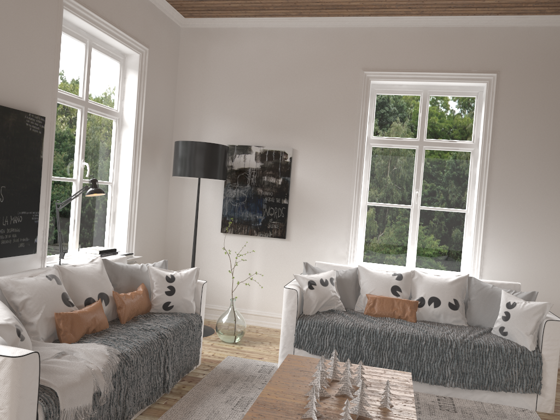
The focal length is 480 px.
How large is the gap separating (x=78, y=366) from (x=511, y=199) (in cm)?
380

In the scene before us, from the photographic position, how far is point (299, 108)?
190 inches

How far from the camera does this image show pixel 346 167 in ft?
15.5

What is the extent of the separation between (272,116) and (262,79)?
39cm

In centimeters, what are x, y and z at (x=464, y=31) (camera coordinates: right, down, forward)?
(170, -164, 447)

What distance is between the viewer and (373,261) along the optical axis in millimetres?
4876

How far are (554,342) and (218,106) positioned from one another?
11.9 feet

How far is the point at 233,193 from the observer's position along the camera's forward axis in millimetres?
4948

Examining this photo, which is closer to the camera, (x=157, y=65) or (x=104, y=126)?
(x=104, y=126)

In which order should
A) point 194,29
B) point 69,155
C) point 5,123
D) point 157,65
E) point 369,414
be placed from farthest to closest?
1. point 194,29
2. point 157,65
3. point 69,155
4. point 5,123
5. point 369,414

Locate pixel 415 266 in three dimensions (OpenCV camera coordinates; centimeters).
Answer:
(134, 55, 479)

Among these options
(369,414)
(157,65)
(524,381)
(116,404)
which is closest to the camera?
(369,414)

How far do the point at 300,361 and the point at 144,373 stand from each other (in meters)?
0.94

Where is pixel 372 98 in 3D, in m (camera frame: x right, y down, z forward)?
(0.92, -1.11, 4.84)

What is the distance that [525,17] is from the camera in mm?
4304

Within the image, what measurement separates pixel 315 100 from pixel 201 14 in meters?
1.44

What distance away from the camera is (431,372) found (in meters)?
3.41

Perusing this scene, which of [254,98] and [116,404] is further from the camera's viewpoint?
[254,98]

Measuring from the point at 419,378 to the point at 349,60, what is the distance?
295 centimetres

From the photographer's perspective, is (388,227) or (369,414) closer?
(369,414)

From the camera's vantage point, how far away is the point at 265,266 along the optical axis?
491 cm

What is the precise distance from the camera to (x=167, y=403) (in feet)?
9.77

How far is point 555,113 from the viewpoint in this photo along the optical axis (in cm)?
431
